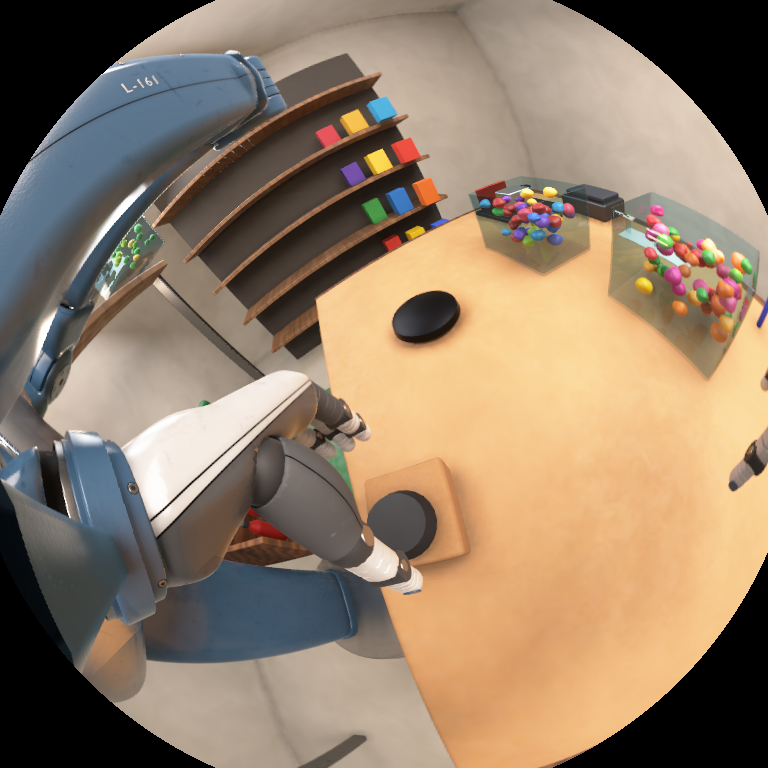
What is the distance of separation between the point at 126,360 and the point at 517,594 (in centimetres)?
233.6

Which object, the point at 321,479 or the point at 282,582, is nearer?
the point at 321,479

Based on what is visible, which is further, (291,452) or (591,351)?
(591,351)

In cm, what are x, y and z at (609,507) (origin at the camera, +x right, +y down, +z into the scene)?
(34.7, 19.0, 24.4)

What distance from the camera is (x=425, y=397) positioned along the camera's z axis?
0.540 m

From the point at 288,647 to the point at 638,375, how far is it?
1.016 metres

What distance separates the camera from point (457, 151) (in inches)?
70.45

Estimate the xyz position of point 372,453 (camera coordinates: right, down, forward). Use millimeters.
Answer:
(-24, 146, 518)

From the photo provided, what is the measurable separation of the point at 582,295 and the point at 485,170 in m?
2.733

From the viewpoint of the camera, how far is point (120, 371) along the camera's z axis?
1082 millimetres

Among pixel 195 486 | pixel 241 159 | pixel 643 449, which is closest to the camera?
pixel 195 486

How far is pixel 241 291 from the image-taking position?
5.823 ft

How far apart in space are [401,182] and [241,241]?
1.328 m

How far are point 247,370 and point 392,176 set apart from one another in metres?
1.876

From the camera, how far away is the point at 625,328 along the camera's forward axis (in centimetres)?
37.3

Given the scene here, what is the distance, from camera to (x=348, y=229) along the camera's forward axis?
1.722 meters

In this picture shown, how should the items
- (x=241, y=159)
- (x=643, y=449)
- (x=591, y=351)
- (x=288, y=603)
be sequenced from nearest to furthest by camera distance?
1. (x=643, y=449)
2. (x=591, y=351)
3. (x=288, y=603)
4. (x=241, y=159)

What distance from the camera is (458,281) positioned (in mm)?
733

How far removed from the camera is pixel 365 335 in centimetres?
78.2

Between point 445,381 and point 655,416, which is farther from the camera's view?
point 445,381

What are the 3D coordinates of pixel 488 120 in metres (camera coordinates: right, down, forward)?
(1.160, -2.924, 1.516)

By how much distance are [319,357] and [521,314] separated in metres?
1.921

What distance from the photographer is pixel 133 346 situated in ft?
4.138
